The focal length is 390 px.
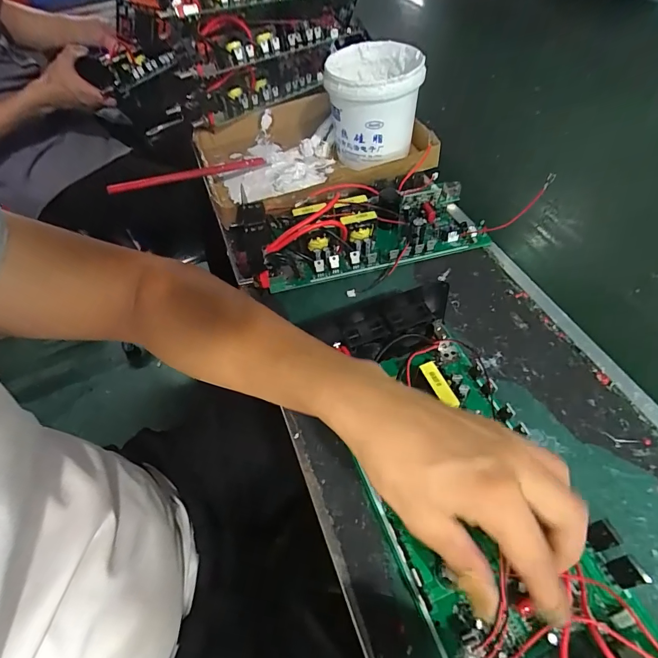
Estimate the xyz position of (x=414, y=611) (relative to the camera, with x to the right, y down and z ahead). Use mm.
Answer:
(56, 185, 255)

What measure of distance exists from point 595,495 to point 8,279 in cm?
43.3

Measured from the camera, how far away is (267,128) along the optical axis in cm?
63.8

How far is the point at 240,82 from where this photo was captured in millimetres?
621

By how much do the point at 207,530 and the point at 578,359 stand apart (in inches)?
16.75

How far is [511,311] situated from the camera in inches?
15.33

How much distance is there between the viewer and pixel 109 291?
29.1 centimetres

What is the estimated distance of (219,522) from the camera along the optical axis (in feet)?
1.473

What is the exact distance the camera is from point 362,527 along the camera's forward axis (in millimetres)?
290

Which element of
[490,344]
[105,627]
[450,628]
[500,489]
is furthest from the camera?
[490,344]

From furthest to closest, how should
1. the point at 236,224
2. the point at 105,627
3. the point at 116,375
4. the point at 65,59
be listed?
the point at 116,375 > the point at 65,59 > the point at 236,224 > the point at 105,627

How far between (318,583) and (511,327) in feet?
1.115

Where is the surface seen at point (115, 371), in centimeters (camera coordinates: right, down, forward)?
(-69.7, 13.9, 126.7)

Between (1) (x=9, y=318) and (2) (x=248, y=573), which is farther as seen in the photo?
(2) (x=248, y=573)

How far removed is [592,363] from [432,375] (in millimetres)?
163

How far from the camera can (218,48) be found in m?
0.561

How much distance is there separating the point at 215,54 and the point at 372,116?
0.892 ft

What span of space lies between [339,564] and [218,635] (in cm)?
19.5

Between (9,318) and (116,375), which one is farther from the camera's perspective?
(116,375)

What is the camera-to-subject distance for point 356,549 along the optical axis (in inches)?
11.11

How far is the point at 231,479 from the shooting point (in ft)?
1.596

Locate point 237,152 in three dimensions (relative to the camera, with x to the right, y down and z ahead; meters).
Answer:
(-0.142, -0.276, 0.607)

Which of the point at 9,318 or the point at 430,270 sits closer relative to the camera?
the point at 9,318
